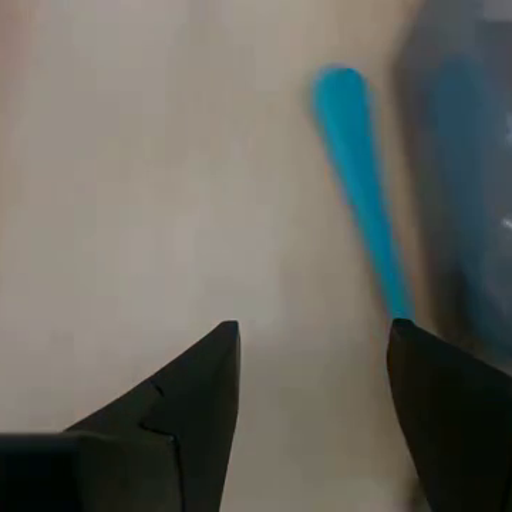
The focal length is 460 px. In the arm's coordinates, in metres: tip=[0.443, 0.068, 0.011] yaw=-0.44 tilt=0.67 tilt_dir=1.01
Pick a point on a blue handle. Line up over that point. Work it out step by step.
Blue handle: at (361, 185)
Spot straight below the gripper: (306, 346)
Offset right in the picture ≈ 0.018 m
Offset up in the picture ≈ 0.049 m
Picture right, in the arm's axes = (cos(yaw), sin(yaw)) = (cos(-0.44), sin(-0.44)) = (0.905, -0.426)
Picture up, in the arm's axes = (-sin(yaw), cos(yaw)) = (0.426, 0.905)
Move = offset right × picture right + offset up × picture up = 0.018 × (0.905, -0.426) + 0.049 × (0.426, 0.905) = (0.037, 0.037) m
Target = tip + move = (0.443, 0.068) + (0.037, 0.037) = (0.480, 0.105) m
Length of the move = √(0.037² + 0.037²) = 0.052 m
Lined up before the move (within 0.02 m)? 0.052 ≥ 0.02, so no
